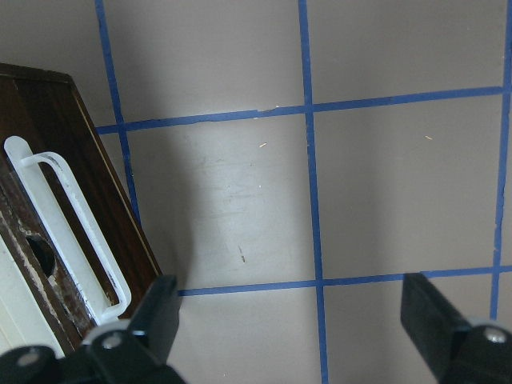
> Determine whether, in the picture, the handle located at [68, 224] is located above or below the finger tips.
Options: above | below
above
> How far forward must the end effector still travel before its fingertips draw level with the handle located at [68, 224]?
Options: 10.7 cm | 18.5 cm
18.5 cm
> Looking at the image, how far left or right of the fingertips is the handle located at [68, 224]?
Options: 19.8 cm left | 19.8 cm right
19.8 cm left
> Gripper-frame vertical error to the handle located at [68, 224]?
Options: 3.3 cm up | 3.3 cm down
3.3 cm down
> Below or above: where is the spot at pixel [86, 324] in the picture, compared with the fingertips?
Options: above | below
below
